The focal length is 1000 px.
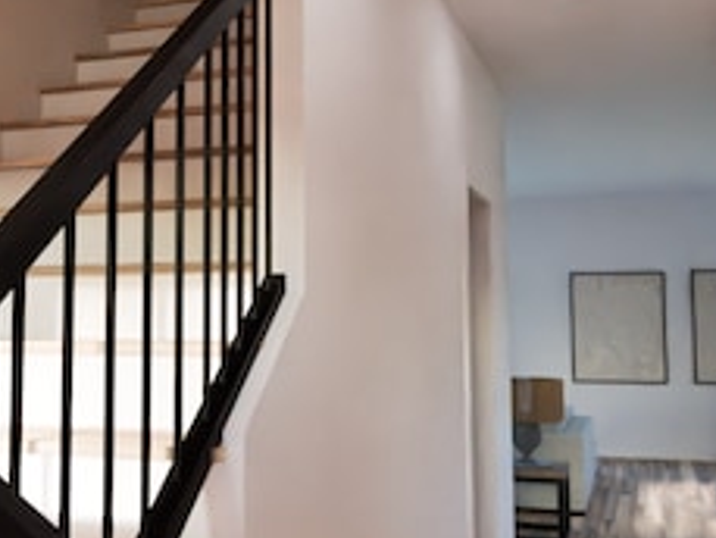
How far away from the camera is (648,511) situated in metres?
7.55

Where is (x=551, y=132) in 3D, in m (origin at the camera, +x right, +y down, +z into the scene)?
(1.27, -0.91, 6.79)

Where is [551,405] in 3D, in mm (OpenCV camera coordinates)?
(1349, 956, 7310)

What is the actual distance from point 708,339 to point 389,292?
25.3ft

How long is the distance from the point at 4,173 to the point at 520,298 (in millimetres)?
8235

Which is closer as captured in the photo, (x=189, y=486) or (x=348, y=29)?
(x=189, y=486)

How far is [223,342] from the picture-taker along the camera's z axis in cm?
189

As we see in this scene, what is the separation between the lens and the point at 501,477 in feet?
17.6

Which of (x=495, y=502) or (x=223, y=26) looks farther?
(x=495, y=502)

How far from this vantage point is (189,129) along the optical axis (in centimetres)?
282

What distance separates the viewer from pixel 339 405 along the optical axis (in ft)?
8.00

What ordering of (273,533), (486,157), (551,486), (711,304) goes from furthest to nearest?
1. (711,304)
2. (551,486)
3. (486,157)
4. (273,533)

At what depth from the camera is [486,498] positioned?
5.05 m

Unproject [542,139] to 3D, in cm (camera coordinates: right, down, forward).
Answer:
(125, -90, 701)

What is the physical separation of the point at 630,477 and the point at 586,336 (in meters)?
1.64

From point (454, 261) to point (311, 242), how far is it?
1922mm

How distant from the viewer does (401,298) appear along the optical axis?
10.4 ft

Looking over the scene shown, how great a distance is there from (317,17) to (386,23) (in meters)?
0.72

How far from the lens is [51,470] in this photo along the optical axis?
1792 mm

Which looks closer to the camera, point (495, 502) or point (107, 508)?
point (107, 508)

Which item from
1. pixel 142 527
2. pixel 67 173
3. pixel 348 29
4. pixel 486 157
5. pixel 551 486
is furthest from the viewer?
pixel 551 486

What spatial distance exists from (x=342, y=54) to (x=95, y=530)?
1343 mm

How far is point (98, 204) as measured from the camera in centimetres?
238
